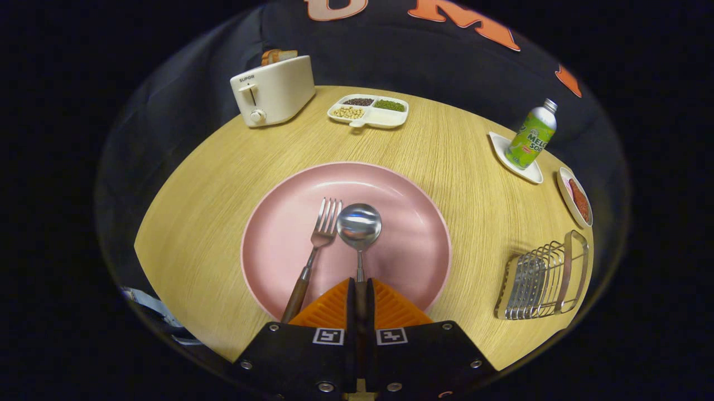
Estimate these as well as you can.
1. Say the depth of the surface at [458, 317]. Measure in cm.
14.0
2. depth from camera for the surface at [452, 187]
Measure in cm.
23.4
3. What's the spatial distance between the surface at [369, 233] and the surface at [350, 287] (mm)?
62
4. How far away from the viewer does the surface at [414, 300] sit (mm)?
144
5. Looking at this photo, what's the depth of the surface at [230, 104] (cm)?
54.4
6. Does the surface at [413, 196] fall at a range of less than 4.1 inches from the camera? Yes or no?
No.
